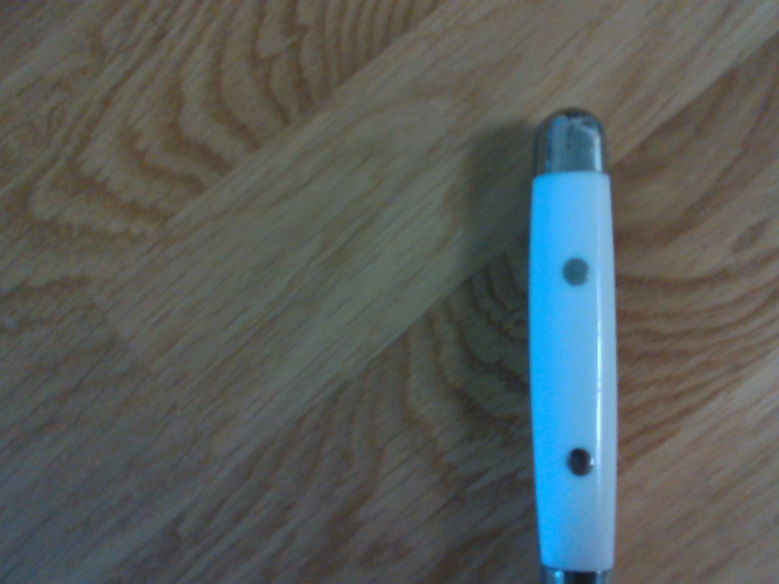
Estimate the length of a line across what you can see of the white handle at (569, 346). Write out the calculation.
Actual span ≈ 1.5 cm
Opposite edges: (528, 347), (616, 345)
Span in the image = √((616 − 528)² + (347 − 345)²) = 88 px
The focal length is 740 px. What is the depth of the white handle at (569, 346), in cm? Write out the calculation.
Distance = focal length × actual span / span in the image = 740 × 1.5 / 88 = 12.6 cm
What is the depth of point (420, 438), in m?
0.15
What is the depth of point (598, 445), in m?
0.12
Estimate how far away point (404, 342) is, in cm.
14.8
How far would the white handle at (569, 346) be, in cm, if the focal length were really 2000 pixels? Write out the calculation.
Distance = focal length × actual span / span in the image = 2000 × 1.5 / 88 = 34.1 cm
